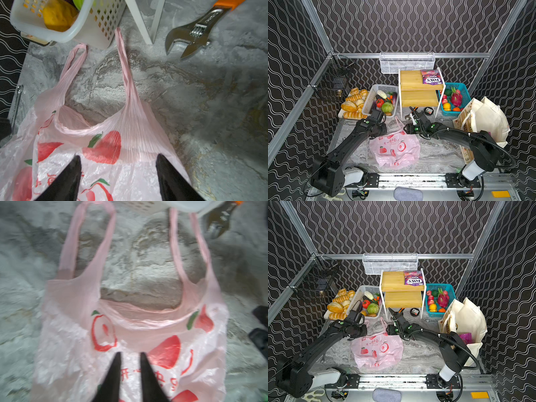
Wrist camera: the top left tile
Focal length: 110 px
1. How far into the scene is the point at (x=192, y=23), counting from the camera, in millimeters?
180 millimeters.
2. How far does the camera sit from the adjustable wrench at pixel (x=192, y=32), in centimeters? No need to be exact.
18 centimeters.
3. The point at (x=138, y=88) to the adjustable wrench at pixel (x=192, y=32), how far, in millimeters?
110 millimeters.
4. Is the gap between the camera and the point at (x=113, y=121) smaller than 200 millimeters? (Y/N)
Y.
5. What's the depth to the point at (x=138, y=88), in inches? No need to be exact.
8 inches.
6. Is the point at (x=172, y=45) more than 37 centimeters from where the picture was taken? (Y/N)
N.
